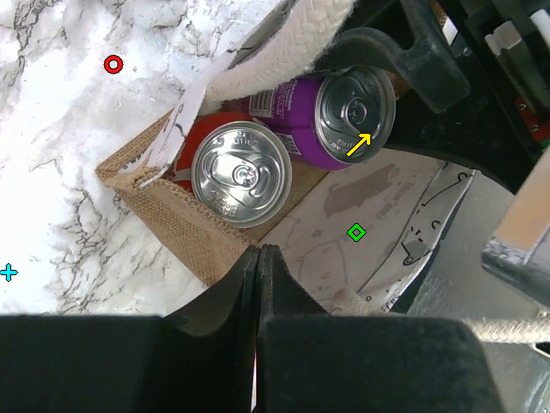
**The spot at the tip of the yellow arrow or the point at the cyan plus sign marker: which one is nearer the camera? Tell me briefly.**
The closer one is the spot at the tip of the yellow arrow.

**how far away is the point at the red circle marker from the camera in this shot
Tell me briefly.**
Its depth is about 25.3 cm.

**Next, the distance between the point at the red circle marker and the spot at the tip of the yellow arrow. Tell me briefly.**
18.6 cm or so.

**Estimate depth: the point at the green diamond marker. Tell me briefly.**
Depth: 24.4 cm.

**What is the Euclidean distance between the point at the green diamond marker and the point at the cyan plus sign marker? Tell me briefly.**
~23.4 cm

